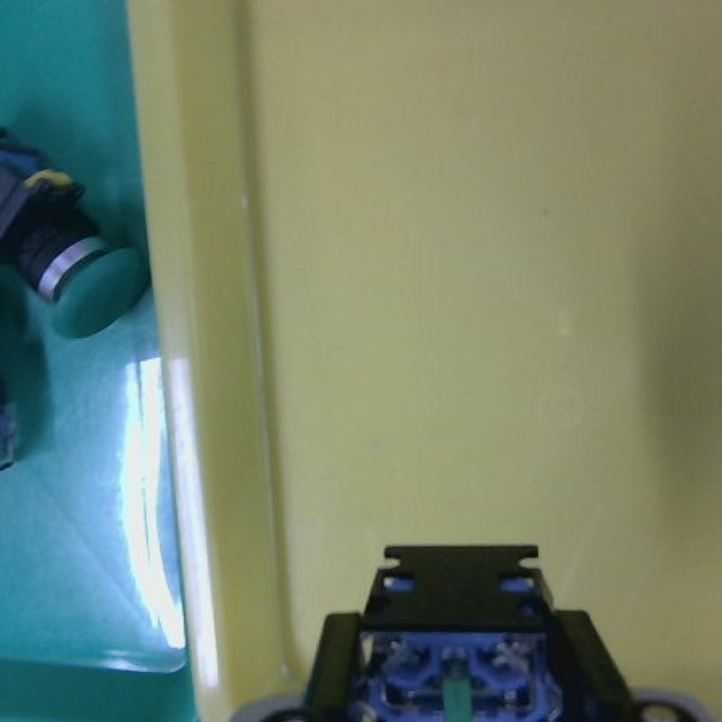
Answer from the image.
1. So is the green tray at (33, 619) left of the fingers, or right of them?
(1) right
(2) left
(2)
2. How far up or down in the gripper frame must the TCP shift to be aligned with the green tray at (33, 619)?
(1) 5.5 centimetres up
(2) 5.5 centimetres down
(2)
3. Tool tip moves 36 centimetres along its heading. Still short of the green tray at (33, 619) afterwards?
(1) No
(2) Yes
(1)
